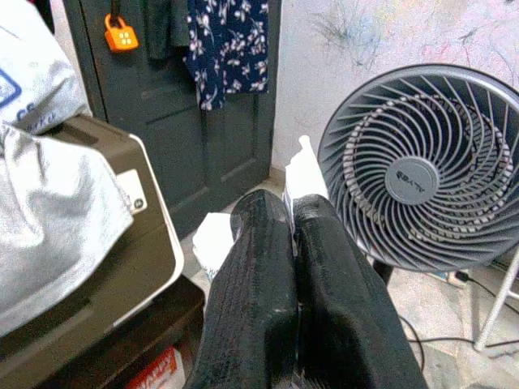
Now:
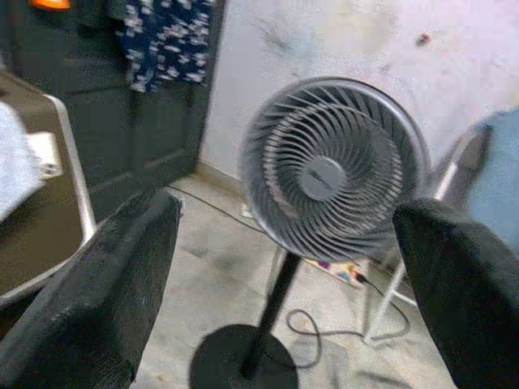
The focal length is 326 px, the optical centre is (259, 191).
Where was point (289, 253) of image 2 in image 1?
[379, 263]
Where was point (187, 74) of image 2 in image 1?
[250, 85]
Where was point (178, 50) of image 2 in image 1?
[239, 63]
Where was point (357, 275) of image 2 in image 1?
[457, 272]
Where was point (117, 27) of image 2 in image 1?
[183, 53]
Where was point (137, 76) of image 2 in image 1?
[206, 95]
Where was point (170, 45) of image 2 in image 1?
[232, 60]
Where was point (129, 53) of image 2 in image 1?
[196, 75]
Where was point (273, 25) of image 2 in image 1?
[331, 17]
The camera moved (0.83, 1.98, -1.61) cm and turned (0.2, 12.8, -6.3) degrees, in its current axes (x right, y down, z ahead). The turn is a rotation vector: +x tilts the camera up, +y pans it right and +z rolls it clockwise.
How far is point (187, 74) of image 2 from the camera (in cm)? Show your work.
Same point in image 1: (250, 85)
Lens distortion: small
Corrected for the turn = (250, 85) rotated by (-0.2, -12.8, 6.3) degrees = (188, 79)
Parallax in y = 79 − 74 = 5 px, too small to triangulate
Depth by eye ≈ 109.1 cm
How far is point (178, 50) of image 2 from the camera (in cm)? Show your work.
Same point in image 1: (239, 63)
Lens distortion: small
Corrected for the turn = (239, 63) rotated by (-0.2, -12.8, 6.3) degrees = (179, 54)
Parallax in y = 54 − 50 = 4 px, too small to triangulate
Depth by eye ≈ 104.3 cm
